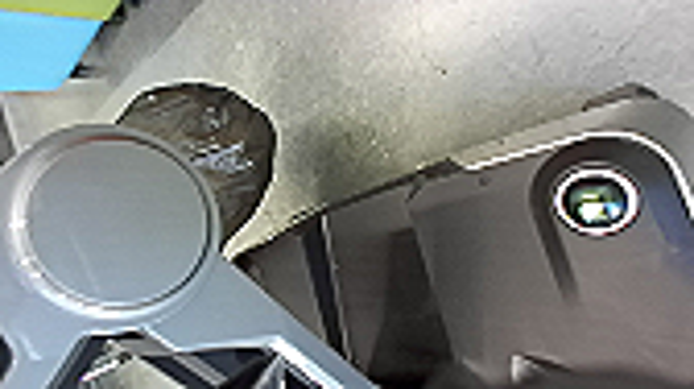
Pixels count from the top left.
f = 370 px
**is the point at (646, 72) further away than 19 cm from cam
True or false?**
true

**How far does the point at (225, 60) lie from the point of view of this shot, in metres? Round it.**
0.98 m

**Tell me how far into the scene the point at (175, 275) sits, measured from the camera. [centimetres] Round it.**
26 cm

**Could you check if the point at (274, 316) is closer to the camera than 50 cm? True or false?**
true

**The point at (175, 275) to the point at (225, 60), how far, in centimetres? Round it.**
85 cm

